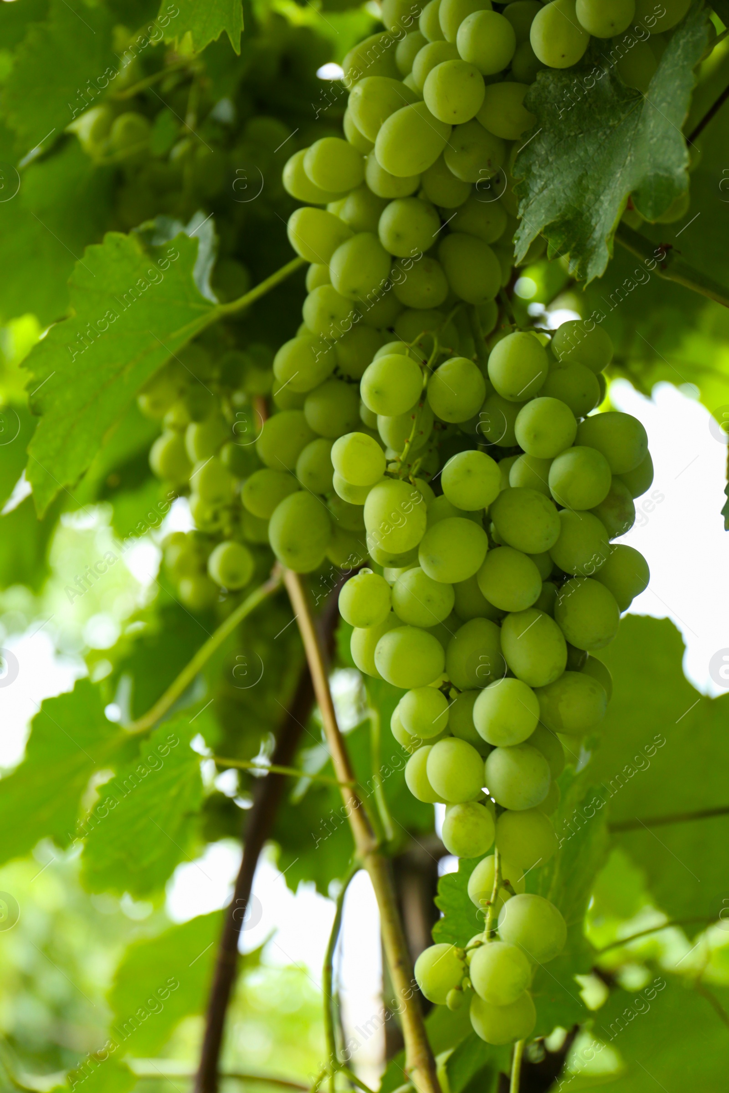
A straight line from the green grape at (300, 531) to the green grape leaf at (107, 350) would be 7.6 cm long.
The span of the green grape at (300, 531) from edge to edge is 1.7 cm.
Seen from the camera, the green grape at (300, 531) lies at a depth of 25.6 cm.
